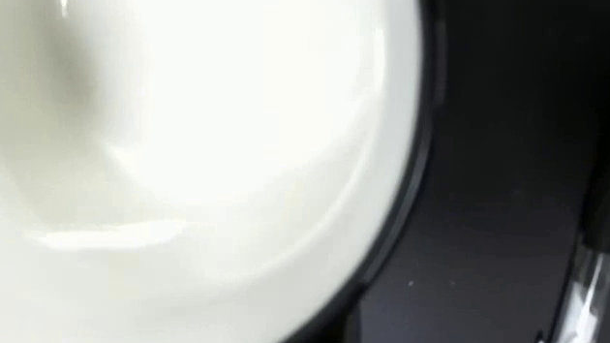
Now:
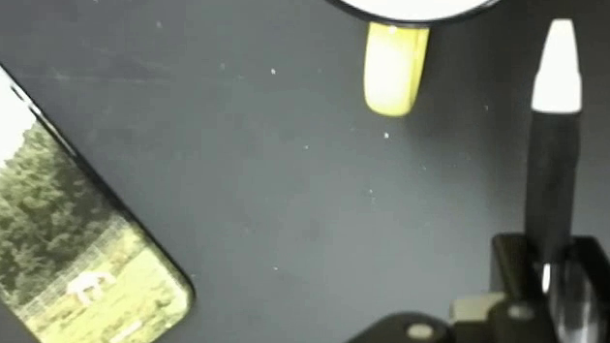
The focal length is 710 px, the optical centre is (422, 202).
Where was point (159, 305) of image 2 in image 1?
out of view
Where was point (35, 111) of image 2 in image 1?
out of view
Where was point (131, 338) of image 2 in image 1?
out of view
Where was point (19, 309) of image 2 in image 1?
out of view
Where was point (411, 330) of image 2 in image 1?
on the gripper
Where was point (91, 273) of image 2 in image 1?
out of view
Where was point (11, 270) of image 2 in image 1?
out of view
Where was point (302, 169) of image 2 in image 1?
out of view
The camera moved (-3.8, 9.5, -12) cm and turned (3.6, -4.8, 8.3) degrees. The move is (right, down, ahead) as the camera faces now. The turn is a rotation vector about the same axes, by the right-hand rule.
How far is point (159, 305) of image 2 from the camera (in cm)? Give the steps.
Match in image 1: out of view, so can't triangulate
Depth ≈ 33.3 cm
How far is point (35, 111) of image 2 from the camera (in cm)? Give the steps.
Match in image 1: out of view, so can't triangulate
Depth ≈ 31.8 cm
